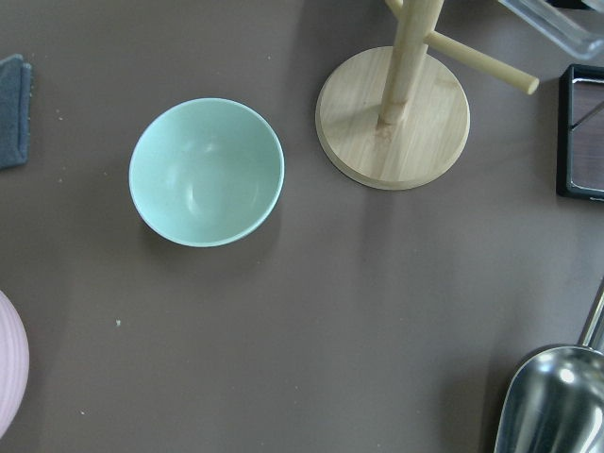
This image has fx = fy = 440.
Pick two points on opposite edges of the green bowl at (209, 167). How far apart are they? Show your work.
Real size: about 13.3 cm
Opposite edges: (129, 172), (283, 172)
Size in pixels = 283 - 129 = 154 px
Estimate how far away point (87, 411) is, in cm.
38.8
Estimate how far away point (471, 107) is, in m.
0.437
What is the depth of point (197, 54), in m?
0.470
